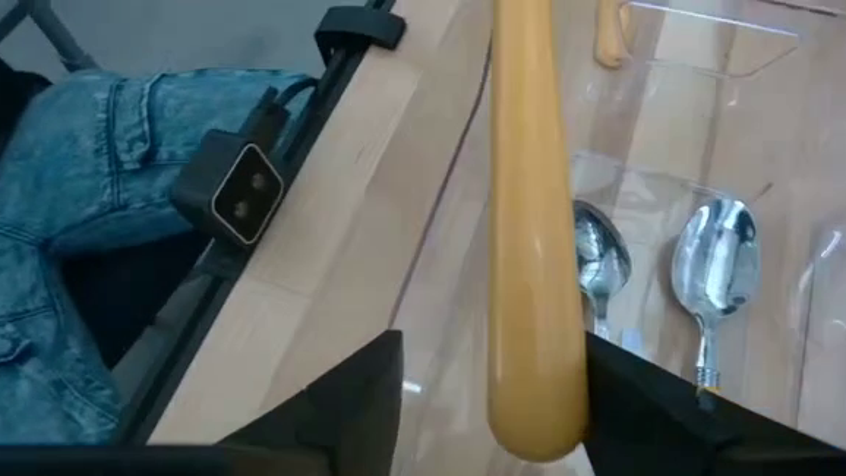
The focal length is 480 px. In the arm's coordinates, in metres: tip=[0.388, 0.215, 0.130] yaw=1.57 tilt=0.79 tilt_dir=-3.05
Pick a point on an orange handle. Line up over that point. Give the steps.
Orange handle: at (534, 251)
Going straight down, the gripper lands at: (484, 346)
Gap right in the picture ≈ 0.011 m
Gap up in the picture ≈ 0.013 m
Picture right, in the arm's axes = (cos(yaw), sin(yaw)) = (cos(1.57), sin(1.57)) = (0.001, 1.000)
Picture up, in the arm's axes = (-sin(yaw), cos(yaw)) = (-1.000, 0.001)
Move = gap right × picture right + gap up × picture up = 0.011 × (0.001, 1.000) + 0.013 × (-1.000, 0.001) = (-0.013, 0.011) m
Goal = tip + move = (0.388, 0.215) + (-0.013, 0.011) = (0.375, 0.226) m
Distance to move = √((-0.013)² + 0.011²) = 0.017 m
Lined up before moving (within 0.02 m)? 0.017 < 0.02, so yes
